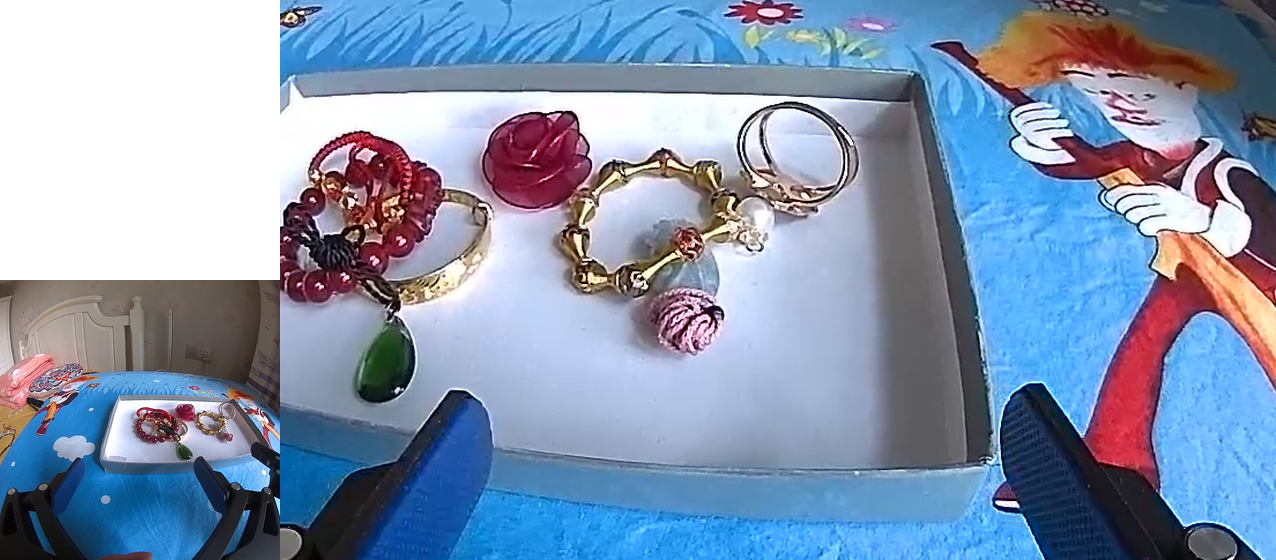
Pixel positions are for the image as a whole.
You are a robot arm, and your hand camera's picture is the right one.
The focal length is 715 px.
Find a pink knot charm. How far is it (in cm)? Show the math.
Pixel: (679, 319)
Opposite edges: (654, 330), (723, 312)
Apparent span = sqrt((723 - 654)**2 + (330 - 312)**2) = 71 px
True span ~ 2.1 cm
Depth = focal length * true span / apparent span = 715 * 2.1 / 71 = 21.1 cm
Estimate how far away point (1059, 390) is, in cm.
20.1
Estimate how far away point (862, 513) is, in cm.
16.5
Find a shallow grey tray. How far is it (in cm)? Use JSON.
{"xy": [959, 282], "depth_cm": 19.9}
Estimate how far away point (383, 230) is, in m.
0.234
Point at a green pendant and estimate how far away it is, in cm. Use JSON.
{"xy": [385, 369], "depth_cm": 19.7}
